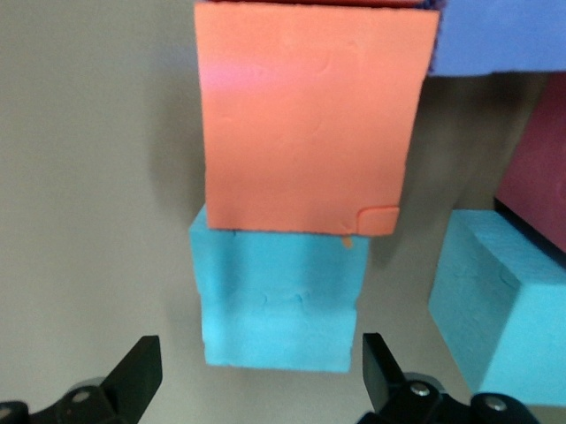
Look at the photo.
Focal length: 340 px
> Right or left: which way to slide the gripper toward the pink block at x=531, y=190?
right
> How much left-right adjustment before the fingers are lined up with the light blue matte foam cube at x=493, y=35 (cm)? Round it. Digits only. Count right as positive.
6
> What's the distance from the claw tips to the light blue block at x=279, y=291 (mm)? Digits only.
56
